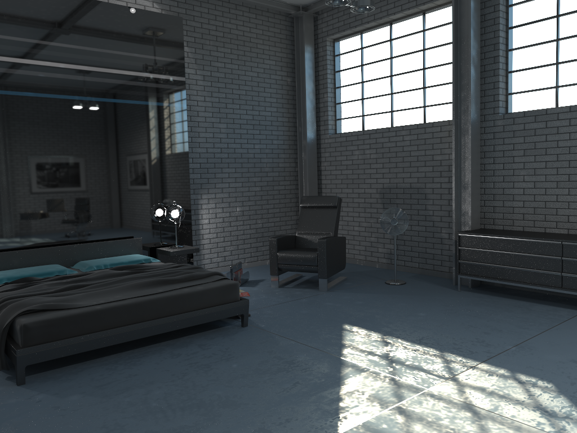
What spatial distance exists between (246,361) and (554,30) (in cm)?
476

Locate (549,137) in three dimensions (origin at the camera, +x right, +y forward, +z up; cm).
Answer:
(279, 535, 85)

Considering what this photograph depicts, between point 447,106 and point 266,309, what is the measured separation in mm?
3555

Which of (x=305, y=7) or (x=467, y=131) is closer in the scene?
(x=467, y=131)

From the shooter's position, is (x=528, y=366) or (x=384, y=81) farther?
(x=384, y=81)

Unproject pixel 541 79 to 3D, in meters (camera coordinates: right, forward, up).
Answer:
(2.81, 5.56, 1.52)

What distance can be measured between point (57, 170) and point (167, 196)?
1384mm

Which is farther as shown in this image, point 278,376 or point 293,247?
point 293,247

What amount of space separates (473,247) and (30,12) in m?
5.50

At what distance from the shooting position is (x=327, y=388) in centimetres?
321

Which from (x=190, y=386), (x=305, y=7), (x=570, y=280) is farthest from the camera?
(x=305, y=7)

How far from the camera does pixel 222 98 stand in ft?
23.6

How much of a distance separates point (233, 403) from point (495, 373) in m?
1.77

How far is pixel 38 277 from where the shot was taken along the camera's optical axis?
185 inches

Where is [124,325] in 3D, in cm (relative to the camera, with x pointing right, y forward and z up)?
(-126, 385, -84)

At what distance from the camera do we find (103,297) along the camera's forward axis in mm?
4036

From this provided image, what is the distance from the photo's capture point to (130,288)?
425 centimetres

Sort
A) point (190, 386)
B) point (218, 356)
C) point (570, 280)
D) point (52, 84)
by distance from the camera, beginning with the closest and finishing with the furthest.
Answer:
1. point (190, 386)
2. point (218, 356)
3. point (570, 280)
4. point (52, 84)

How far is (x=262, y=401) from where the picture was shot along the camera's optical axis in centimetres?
306

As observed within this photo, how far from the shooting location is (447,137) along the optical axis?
6.29m

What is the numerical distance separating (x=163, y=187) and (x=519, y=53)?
15.1ft

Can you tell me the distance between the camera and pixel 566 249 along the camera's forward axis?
15.8ft

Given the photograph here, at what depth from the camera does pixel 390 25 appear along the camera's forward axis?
706cm
